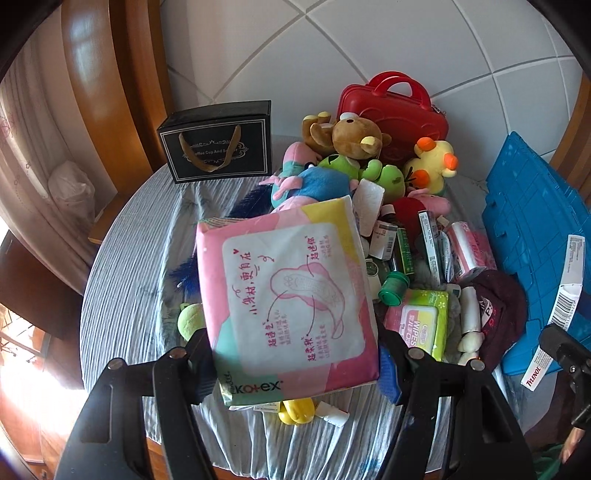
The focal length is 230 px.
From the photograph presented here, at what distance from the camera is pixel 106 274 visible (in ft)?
1.322

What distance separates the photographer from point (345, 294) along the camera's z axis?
8.6 cm

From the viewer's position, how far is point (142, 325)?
34.9cm

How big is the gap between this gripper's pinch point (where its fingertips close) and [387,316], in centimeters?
28.3

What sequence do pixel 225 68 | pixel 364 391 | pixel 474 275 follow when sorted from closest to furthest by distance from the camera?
pixel 364 391
pixel 474 275
pixel 225 68

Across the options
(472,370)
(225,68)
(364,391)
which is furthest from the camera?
(225,68)

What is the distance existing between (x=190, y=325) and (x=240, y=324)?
26.9 centimetres

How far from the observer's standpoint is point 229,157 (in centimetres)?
50.2

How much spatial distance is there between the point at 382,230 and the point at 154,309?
1.465 ft

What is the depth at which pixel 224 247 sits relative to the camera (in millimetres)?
89

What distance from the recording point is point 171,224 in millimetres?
478

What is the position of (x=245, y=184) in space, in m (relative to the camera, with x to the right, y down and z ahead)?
(-0.127, -0.169, 0.558)

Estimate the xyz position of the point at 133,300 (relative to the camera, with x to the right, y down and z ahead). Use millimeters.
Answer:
(-333, 102, 377)

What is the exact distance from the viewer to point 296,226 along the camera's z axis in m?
0.091

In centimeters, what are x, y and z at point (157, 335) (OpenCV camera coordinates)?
(-24.6, 15.1, 33.4)

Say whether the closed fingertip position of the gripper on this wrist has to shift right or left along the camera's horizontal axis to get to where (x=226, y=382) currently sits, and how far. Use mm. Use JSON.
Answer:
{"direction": "left", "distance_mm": 27}

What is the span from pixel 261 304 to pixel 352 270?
38 mm

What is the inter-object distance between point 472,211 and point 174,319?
839 millimetres

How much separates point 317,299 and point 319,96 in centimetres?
70.2

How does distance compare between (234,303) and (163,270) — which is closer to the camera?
(234,303)

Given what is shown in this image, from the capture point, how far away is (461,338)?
1.093 ft

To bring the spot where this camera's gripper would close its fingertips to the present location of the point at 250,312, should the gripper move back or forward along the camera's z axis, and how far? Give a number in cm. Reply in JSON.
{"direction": "back", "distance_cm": 4.7}

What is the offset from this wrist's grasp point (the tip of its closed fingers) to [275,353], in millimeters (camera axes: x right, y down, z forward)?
(-7, 4, -51)

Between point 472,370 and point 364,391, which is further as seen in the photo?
point 364,391

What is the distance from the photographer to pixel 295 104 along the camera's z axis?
1.988 ft

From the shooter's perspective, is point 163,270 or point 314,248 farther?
point 163,270

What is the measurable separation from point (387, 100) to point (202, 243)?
0.518 meters
